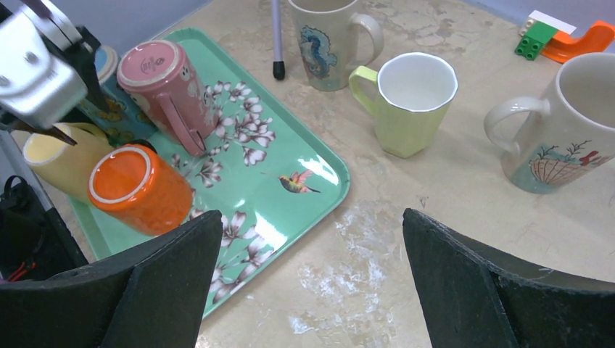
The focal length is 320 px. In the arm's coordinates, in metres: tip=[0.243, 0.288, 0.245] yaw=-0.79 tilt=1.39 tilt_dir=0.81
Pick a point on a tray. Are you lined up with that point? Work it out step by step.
Tray: at (290, 152)
Going straight down, the gripper lands at: (333, 317)
Error right in the picture ≈ -0.052 m
Error up in the picture ≈ 0.208 m
Picture right, in the arm's axes = (cos(yaw), sin(yaw)) = (cos(-0.79), sin(-0.79)) = (0.704, -0.710)
Picture up, in the arm's axes = (-sin(yaw), cos(yaw)) = (0.710, 0.704)
Move = error right × picture right + error up × picture up = -0.052 × (0.704, -0.710) + 0.208 × (0.710, 0.704) = (0.111, 0.183) m
Goal = tip + move = (0.243, 0.288) + (0.111, 0.183) = (0.354, 0.471) m
Length of the move = √(0.111² + 0.183²) = 0.214 m
Lined up (within 0.02 m)? 0.214 ≥ 0.02, so no
